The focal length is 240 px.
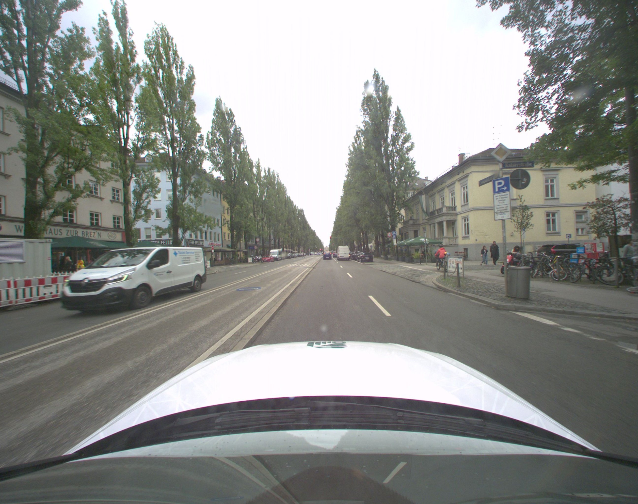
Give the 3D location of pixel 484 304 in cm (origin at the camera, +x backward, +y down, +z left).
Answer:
(-650, 145, -438)

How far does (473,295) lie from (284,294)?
6.00m

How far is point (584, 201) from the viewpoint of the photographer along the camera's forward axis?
2566cm

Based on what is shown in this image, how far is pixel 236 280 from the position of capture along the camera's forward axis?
13.2 meters

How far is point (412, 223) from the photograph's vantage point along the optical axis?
136 feet

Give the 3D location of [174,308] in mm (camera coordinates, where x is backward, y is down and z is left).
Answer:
(-6489, 1553, 4053)

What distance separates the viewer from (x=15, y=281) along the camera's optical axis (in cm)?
842

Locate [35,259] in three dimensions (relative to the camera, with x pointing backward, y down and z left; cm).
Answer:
(-926, 36, 1118)

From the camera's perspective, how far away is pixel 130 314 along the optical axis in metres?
6.43

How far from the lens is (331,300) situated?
24.3ft

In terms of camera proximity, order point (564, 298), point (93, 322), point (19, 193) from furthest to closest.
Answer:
point (19, 193) > point (564, 298) > point (93, 322)

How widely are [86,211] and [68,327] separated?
23.9 m

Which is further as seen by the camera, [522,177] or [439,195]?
[439,195]

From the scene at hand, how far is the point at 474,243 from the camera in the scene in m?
26.1

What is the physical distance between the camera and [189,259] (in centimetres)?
992

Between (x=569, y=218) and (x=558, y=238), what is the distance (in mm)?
2420

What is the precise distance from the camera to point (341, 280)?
1257cm

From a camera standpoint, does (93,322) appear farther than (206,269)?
No

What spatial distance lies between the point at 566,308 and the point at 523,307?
77 centimetres

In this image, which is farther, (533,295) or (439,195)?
(439,195)

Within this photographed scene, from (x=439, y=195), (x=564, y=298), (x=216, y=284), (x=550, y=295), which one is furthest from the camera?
(x=439, y=195)

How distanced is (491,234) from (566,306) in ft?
77.7

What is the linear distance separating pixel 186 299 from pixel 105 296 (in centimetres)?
207
